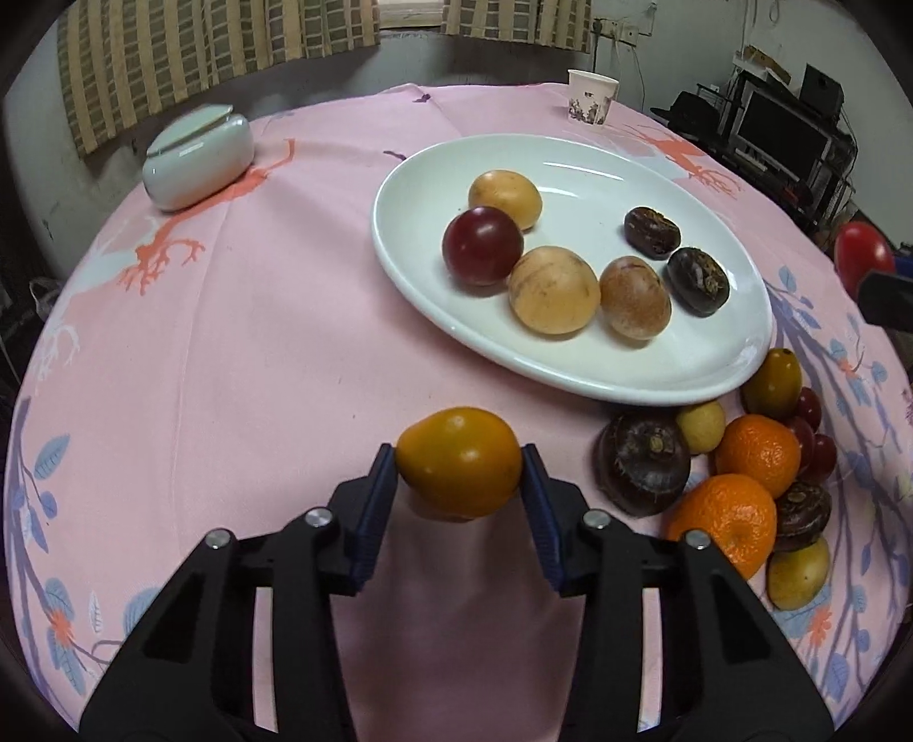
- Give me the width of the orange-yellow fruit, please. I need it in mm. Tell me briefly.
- Close to 36 mm.
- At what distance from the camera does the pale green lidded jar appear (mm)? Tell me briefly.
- Roughly 226 mm from the viewpoint.
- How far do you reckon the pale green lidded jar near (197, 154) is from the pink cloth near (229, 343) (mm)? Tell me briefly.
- Roughly 242 mm in a straight line.
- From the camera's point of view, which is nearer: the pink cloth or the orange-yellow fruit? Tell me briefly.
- The orange-yellow fruit is closer.
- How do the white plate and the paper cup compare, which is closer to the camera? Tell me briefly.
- That's the white plate.
